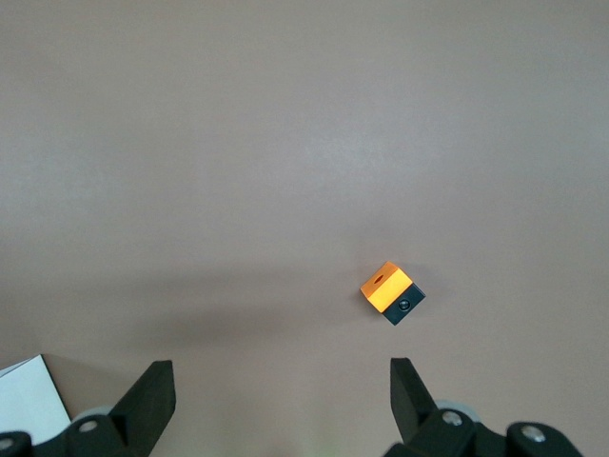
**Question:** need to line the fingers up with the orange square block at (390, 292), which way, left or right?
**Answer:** right

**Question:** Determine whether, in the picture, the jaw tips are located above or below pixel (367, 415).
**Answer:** above

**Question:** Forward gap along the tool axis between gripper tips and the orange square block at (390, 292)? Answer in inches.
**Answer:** 16.3

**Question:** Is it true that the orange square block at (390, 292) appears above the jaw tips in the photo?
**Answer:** yes

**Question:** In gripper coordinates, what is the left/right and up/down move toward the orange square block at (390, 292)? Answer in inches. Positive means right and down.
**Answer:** 5.8, 3.5

